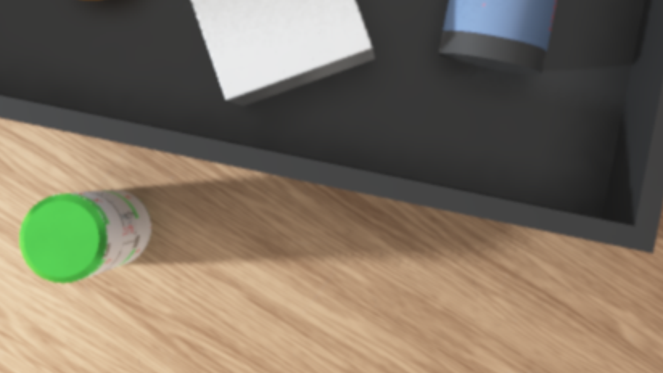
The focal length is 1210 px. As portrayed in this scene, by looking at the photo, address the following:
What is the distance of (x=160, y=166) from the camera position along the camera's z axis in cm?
84.8

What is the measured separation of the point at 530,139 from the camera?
2.721ft

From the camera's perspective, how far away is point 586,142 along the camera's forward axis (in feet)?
2.714

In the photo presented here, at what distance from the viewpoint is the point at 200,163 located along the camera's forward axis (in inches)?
33.31

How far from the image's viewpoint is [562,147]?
828 millimetres

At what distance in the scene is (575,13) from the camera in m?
0.826

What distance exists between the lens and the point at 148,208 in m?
0.849

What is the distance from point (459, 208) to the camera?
71.7 centimetres
